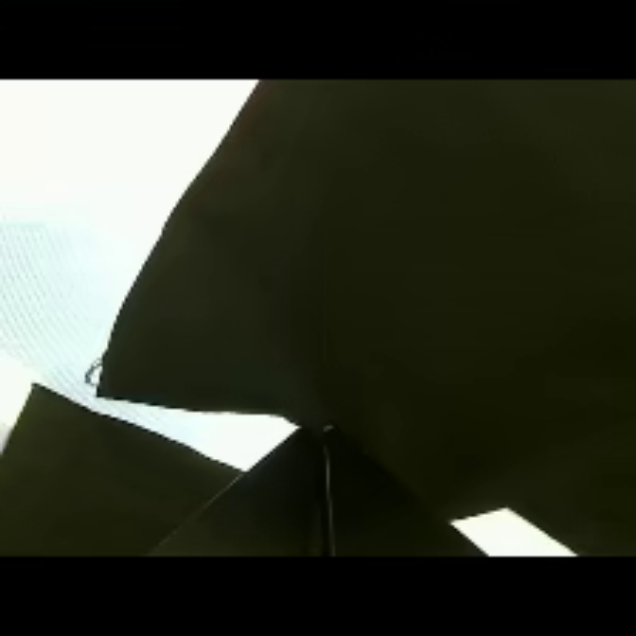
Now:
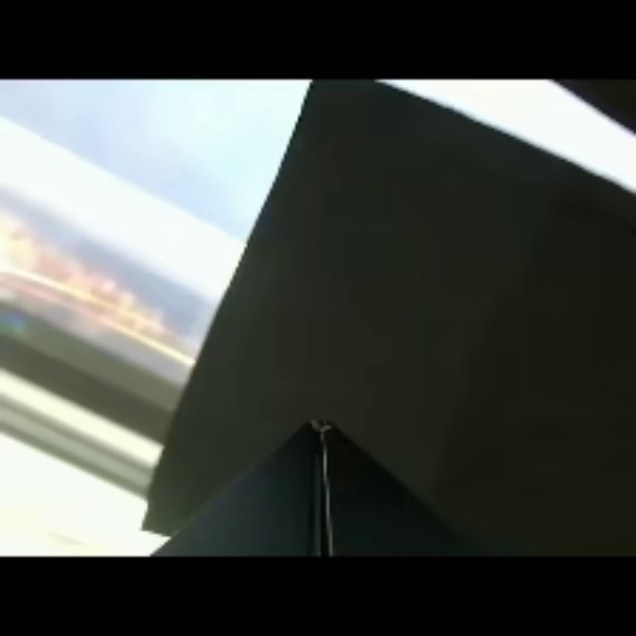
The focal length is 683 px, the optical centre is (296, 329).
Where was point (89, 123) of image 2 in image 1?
out of view
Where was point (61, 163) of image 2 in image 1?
out of view
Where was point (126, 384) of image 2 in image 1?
out of view
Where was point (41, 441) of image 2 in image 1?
out of view
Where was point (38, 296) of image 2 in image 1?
out of view
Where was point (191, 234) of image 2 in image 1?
out of view
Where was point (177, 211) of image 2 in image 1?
out of view
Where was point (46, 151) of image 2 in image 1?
out of view
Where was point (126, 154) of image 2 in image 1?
out of view
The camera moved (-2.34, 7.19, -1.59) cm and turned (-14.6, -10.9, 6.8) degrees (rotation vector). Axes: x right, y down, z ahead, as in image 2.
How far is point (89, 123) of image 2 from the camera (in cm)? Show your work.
Same point in image 1: out of view, so can't triangulate
Depth by eye ~ 28.1 cm
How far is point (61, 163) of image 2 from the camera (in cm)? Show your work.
Same point in image 1: out of view, so can't triangulate
Depth by eye ~ 29.0 cm
